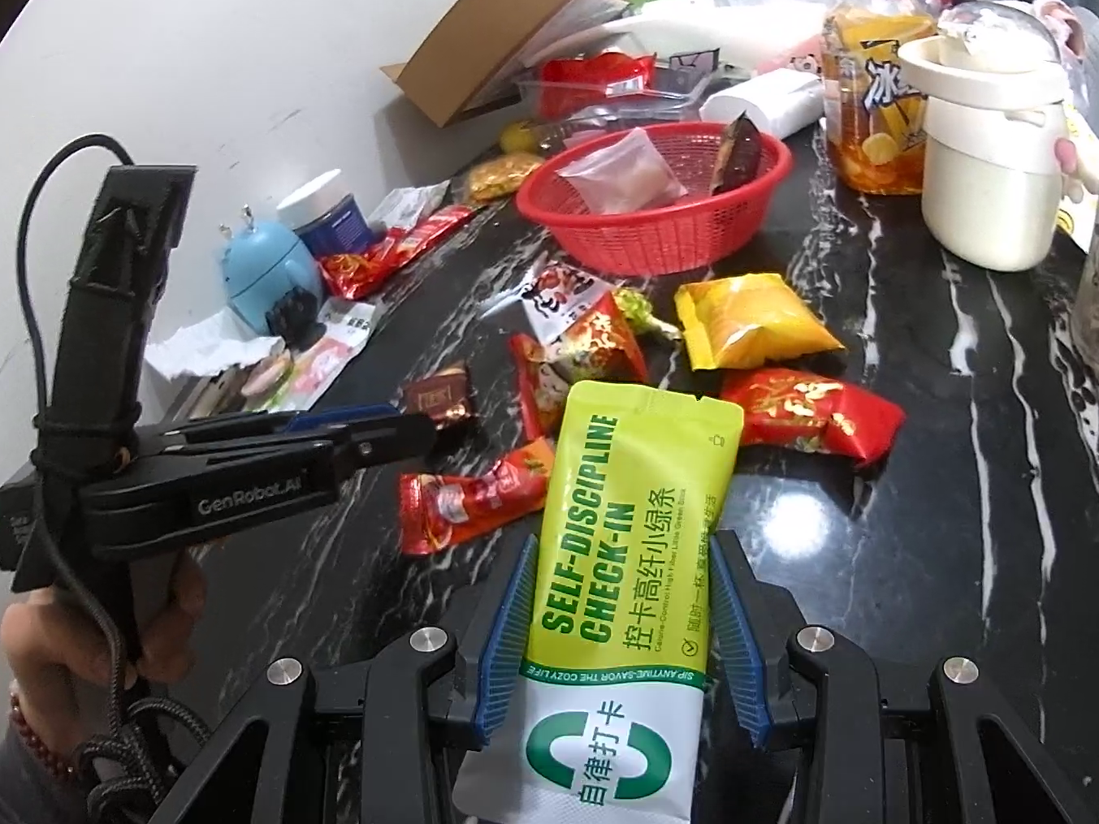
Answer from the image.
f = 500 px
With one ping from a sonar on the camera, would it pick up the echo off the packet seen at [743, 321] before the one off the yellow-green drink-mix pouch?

No

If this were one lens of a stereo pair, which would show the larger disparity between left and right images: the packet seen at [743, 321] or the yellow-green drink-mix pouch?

The yellow-green drink-mix pouch

